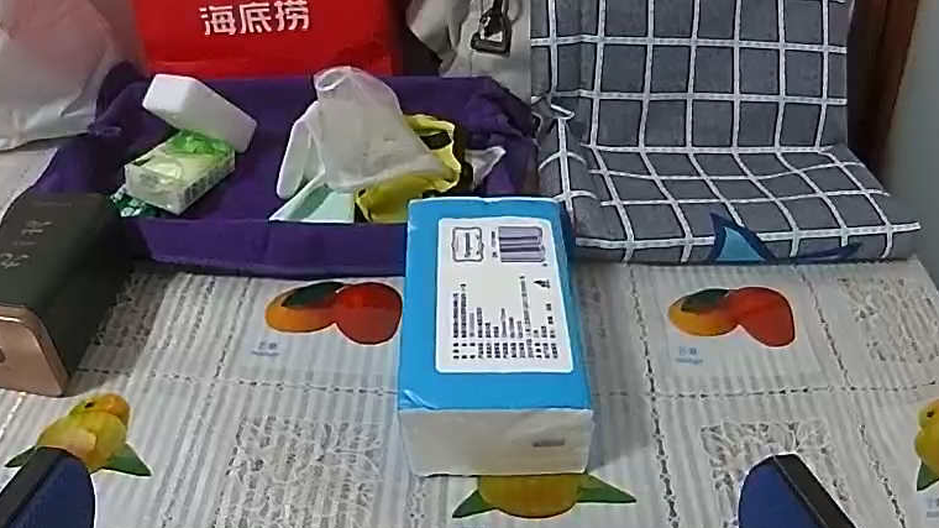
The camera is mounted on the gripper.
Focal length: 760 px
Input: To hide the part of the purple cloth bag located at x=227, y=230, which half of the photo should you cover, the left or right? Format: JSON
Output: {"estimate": "left"}
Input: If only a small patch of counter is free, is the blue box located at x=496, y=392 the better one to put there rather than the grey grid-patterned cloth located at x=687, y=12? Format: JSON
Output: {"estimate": "yes"}
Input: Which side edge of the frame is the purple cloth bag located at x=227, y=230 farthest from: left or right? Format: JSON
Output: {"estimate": "right"}
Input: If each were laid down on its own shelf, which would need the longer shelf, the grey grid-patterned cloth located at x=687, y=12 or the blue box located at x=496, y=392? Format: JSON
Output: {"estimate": "the grey grid-patterned cloth"}
